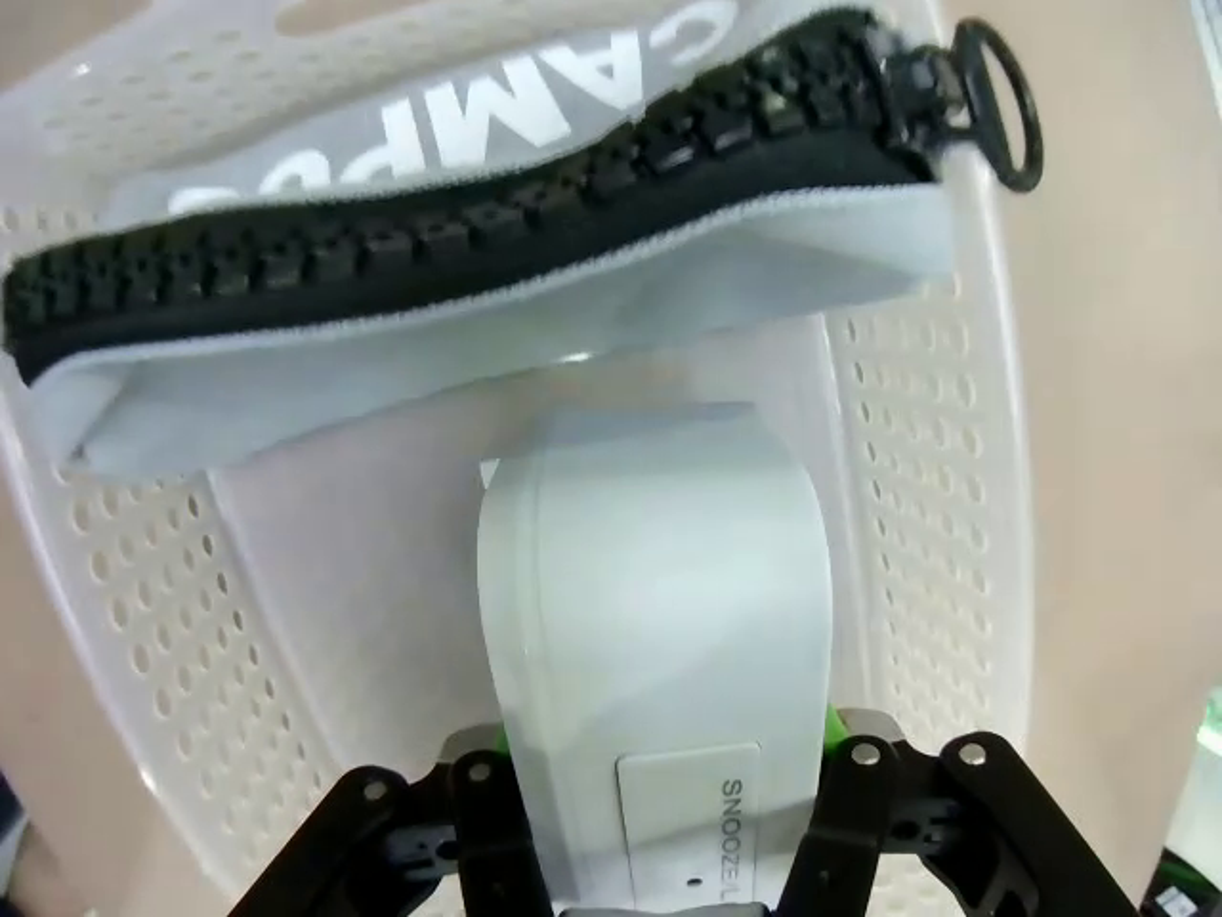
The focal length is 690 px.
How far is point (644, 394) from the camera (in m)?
0.20
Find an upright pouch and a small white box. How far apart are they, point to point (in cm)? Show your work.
Upright pouch: pixel (480, 287), depth: about 8.4 cm
Small white box: pixel (659, 574), depth: about 8.5 cm
Offset across the image: about 4.3 cm
Depth offset = 8.5 - 8.4 = 0.1 cm
Total distance = sqrt(offset across the image^2 + depth offset^2) = sqrt(4.3^2 + 0.1^2) = 4.3 cm
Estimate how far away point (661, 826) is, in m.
0.10
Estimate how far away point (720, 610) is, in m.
0.09
